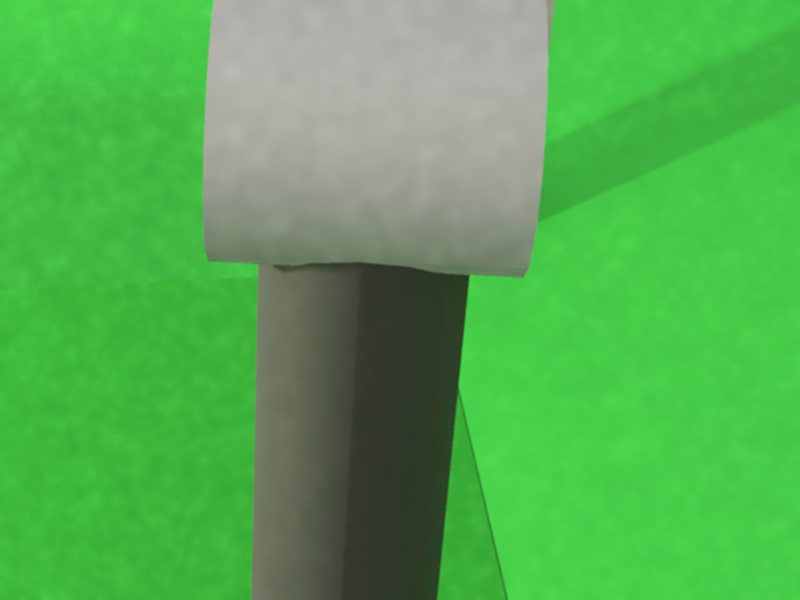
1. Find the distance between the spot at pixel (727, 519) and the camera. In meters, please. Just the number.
2.18
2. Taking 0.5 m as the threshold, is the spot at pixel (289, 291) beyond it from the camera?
yes
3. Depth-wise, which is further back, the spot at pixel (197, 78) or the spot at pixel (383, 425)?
spot at pixel (197, 78)
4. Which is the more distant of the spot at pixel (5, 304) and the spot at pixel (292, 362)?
spot at pixel (5, 304)
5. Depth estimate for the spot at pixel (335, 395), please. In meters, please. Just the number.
0.75
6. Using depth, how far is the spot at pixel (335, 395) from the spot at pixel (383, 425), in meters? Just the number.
0.02
